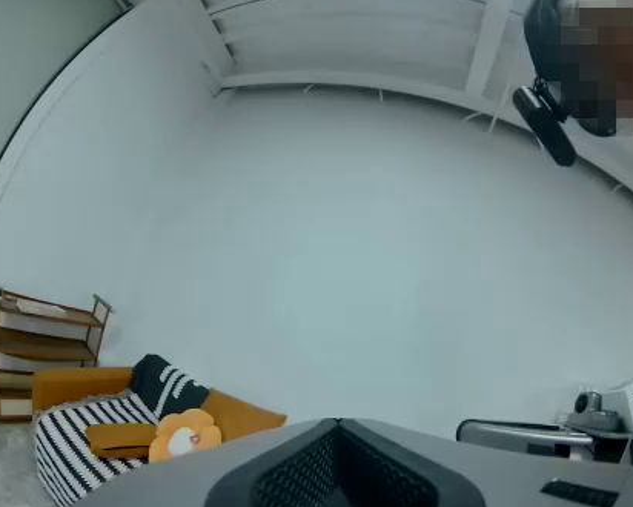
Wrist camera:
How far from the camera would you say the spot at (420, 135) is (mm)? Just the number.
1398
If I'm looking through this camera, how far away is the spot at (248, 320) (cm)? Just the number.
113.5
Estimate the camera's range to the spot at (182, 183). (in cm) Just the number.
167.7
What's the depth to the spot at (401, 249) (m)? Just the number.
1.108
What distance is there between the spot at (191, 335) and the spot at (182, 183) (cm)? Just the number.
114.5
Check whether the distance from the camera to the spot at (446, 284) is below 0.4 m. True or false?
false
